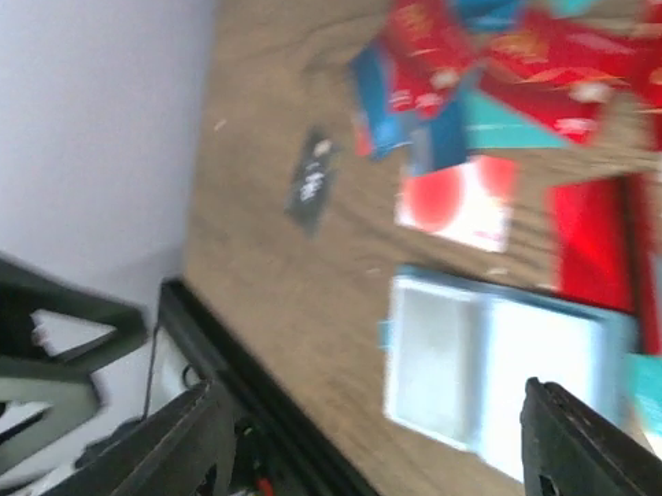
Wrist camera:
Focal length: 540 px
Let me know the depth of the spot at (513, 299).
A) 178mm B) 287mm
B
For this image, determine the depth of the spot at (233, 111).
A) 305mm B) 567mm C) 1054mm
B
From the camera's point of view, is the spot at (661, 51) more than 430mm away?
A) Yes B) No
B
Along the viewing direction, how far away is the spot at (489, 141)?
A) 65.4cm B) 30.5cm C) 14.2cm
B
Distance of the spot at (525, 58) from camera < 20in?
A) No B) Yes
B
